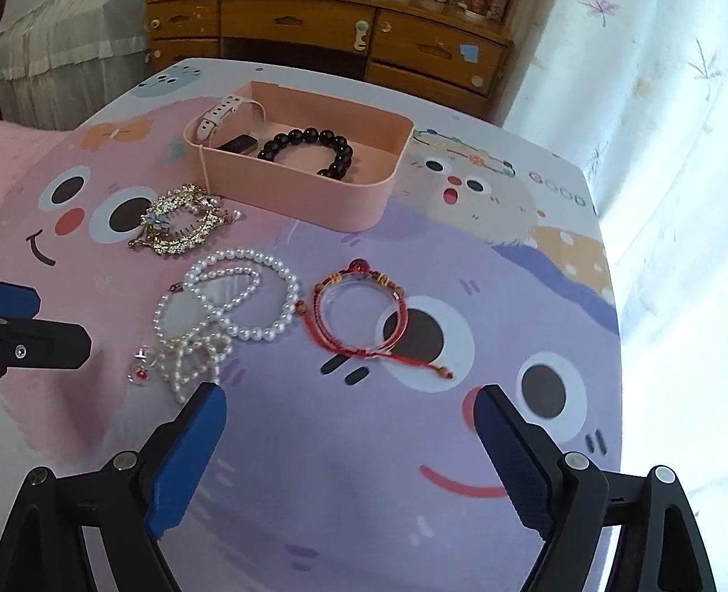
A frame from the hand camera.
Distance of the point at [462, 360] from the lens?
about 21.7 cm

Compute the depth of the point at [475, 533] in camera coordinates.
about 15.7 cm

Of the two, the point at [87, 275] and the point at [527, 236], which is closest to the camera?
the point at [87, 275]

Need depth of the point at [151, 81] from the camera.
about 38.7 cm

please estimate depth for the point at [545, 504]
about 6.0 cm

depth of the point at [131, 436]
about 15.5 cm

